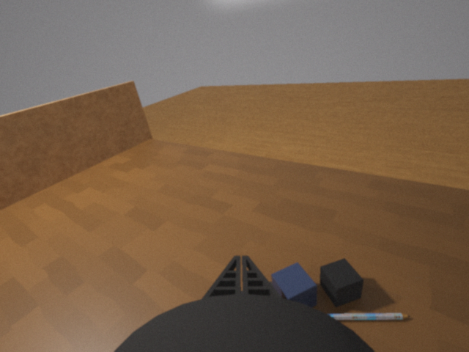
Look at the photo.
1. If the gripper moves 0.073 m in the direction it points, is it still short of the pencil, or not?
yes
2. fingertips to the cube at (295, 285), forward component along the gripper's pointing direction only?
roughly 0.198 m
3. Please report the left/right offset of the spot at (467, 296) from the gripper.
right 0.328 m
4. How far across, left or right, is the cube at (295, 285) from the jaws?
right 0.081 m
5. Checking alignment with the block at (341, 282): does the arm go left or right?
right
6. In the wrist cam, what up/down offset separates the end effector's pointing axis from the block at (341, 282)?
down 0.128 m
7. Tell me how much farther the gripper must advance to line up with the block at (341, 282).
roughly 0.198 m
